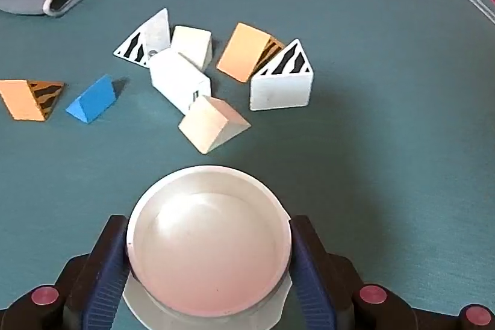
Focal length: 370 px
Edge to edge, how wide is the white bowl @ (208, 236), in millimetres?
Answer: 50 mm
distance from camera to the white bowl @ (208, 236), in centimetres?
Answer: 11.3 cm
